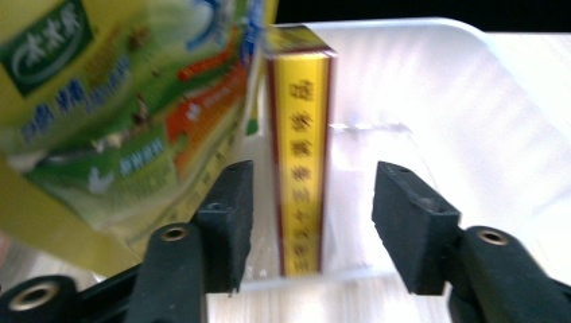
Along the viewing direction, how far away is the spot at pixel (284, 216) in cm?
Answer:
13.2 cm
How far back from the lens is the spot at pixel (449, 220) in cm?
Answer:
6.8 cm
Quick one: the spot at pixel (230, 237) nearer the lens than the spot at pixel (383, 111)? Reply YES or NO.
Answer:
YES
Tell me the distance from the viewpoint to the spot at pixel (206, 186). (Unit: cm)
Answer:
14.2 cm
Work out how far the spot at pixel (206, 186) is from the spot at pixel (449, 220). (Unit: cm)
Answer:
10.6 cm
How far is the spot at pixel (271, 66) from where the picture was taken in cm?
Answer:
9.6 cm
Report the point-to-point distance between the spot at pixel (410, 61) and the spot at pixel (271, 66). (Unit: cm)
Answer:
15.5 cm
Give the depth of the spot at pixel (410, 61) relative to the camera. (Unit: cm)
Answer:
21.1 cm
